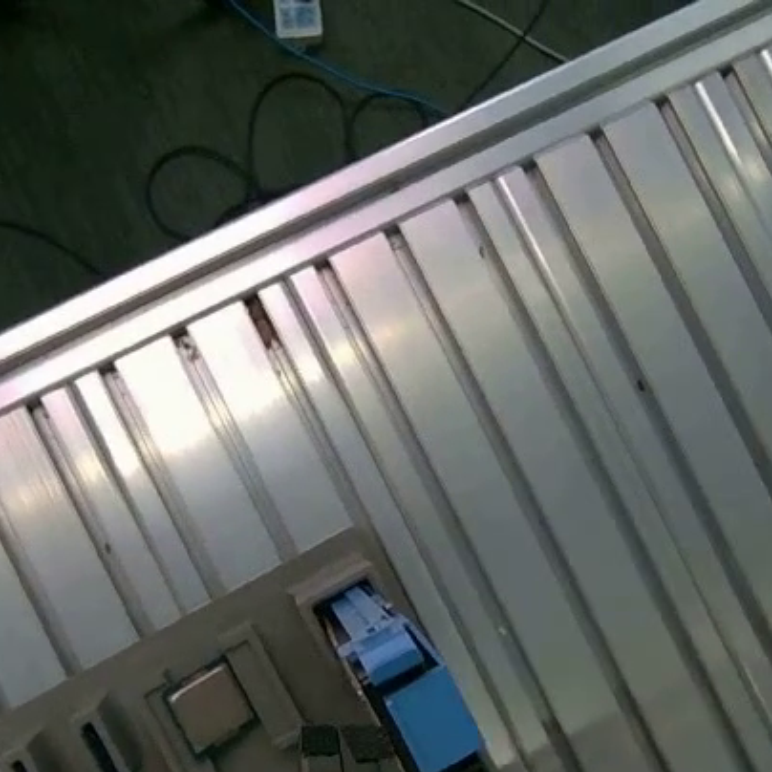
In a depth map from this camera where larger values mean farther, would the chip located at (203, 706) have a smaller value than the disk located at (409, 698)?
no

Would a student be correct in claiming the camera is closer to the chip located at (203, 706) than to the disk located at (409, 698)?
no

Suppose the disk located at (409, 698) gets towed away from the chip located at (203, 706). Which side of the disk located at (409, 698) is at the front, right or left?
right

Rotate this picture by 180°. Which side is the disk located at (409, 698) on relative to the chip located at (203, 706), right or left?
left

